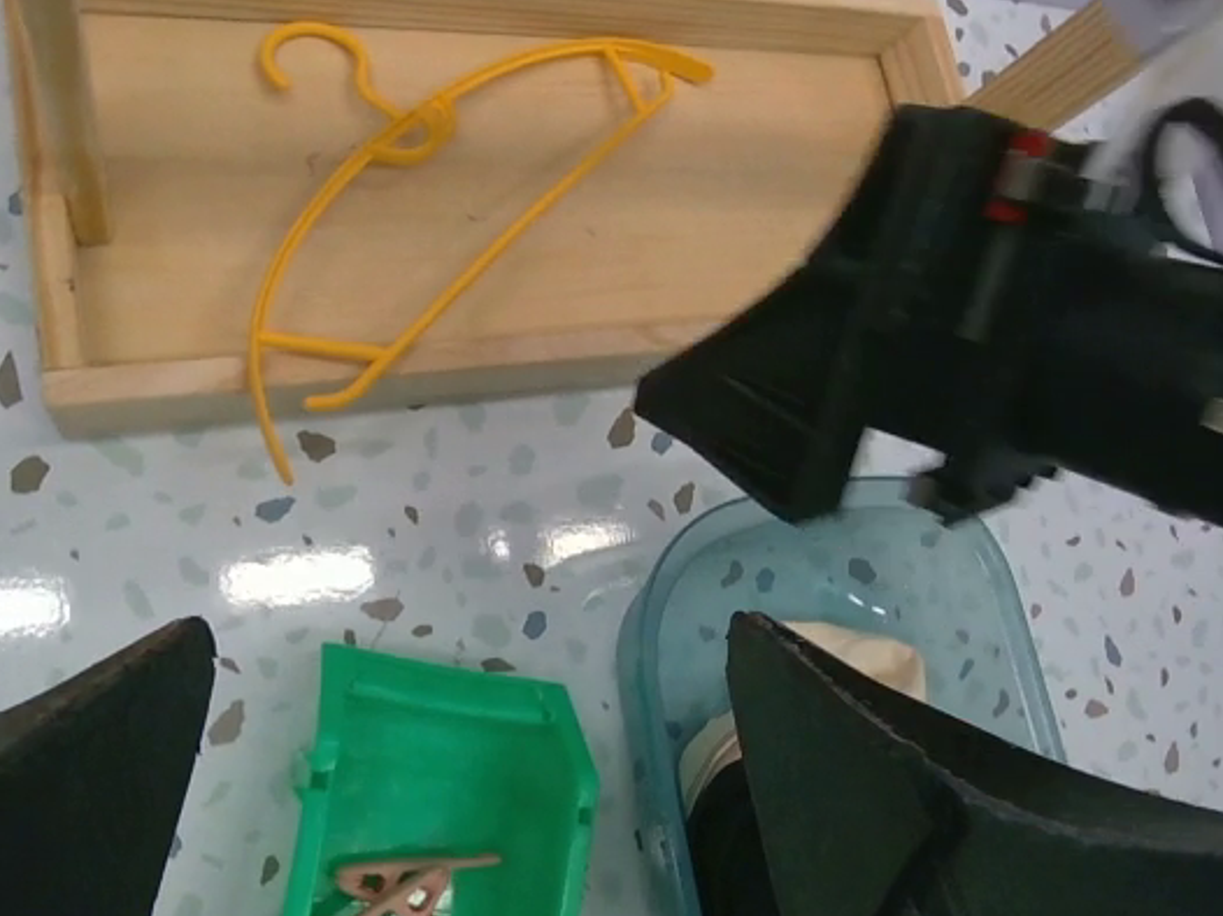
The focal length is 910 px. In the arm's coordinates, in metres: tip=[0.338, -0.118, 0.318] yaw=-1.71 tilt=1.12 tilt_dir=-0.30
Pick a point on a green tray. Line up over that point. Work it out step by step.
Green tray: at (438, 761)
Spot straight below the gripper: (289, 681)
Error right in the picture ≈ 0.072 m
Error up in the picture ≈ -0.037 m
Picture right, in the arm's axes = (cos(yaw), sin(yaw)) = (cos(-1.71), sin(-1.71)) = (-0.139, -0.990)
Picture up, in the arm's axes = (-sin(yaw), cos(yaw)) = (0.990, -0.139)
Move = error right · picture right + error up · picture up = 0.072 · (-0.139, -0.990) + (-0.037) · (0.990, -0.139) = (-0.047, -0.066) m
New position = tip + move = (0.338, -0.118) + (-0.047, -0.066) = (0.291, -0.184) m
Distance to move = √((-0.047)² + (-0.066)²) = 0.081 m
Lined up before moving (within 0.02 m)? 0.081 ≥ 0.02, so no
